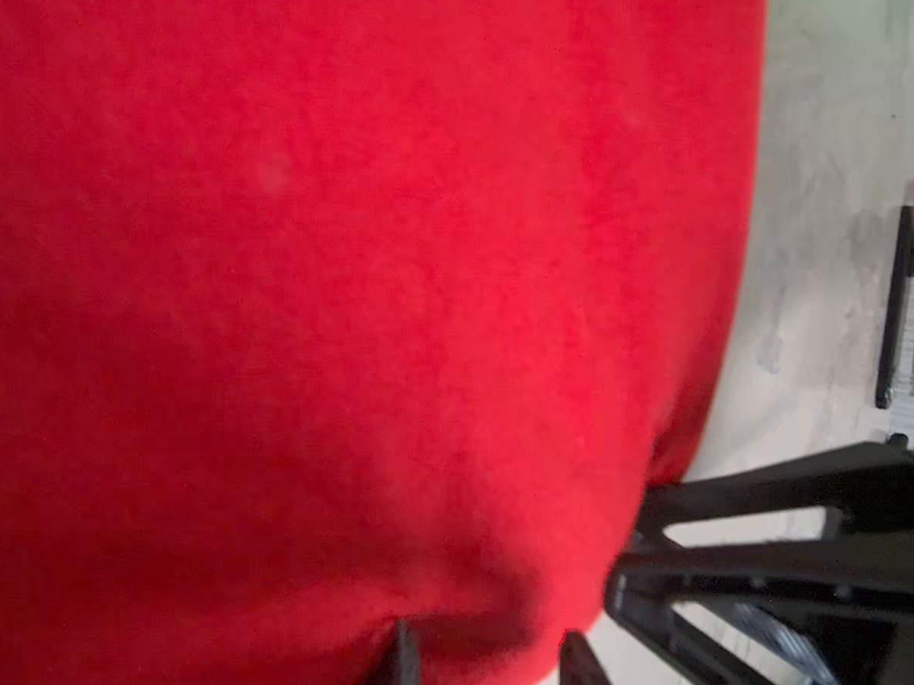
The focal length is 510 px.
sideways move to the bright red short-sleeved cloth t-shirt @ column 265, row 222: left 1.1 inches
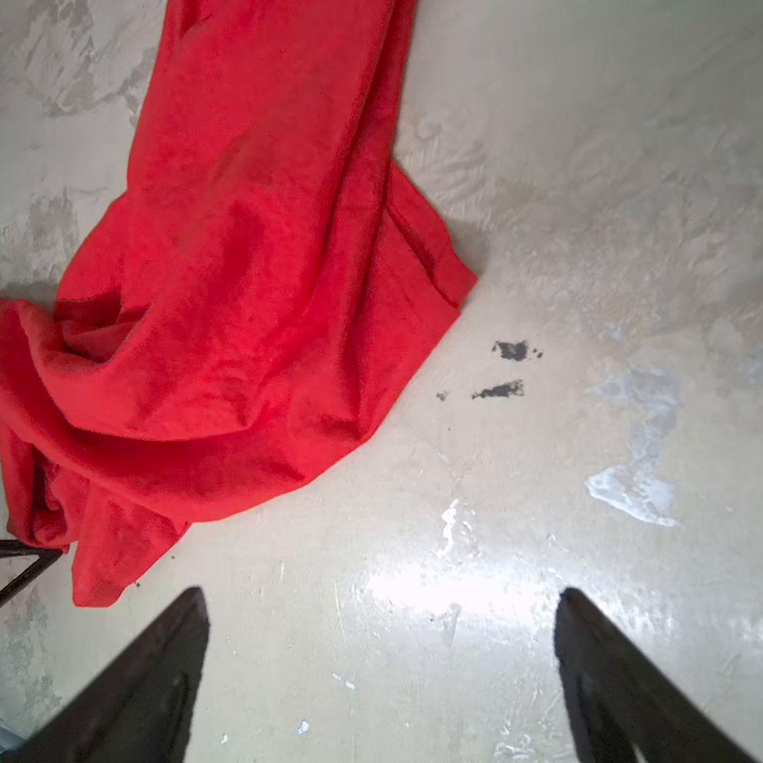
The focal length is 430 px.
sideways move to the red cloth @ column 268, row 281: left 2.3 inches
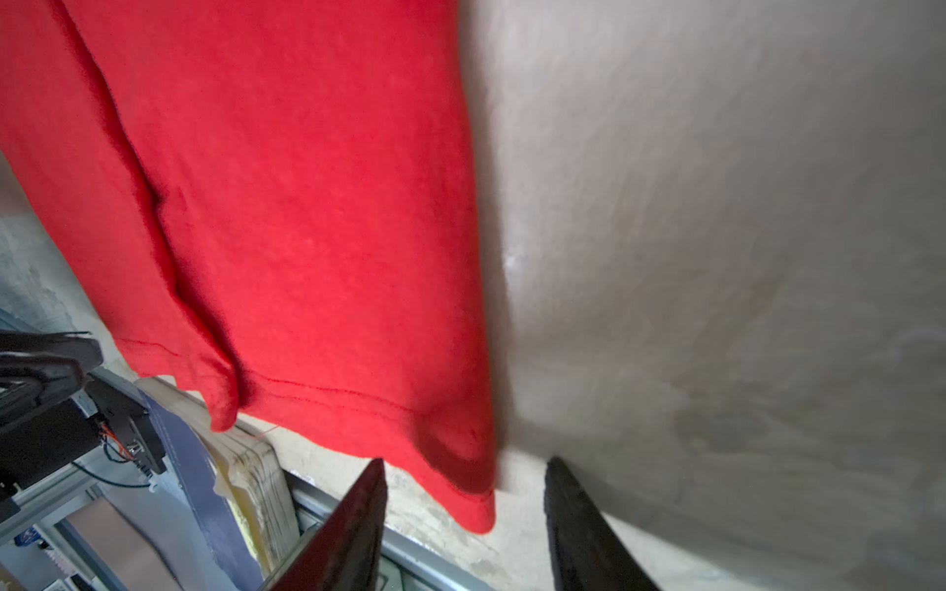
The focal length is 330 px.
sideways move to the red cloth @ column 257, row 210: left 2.3 inches
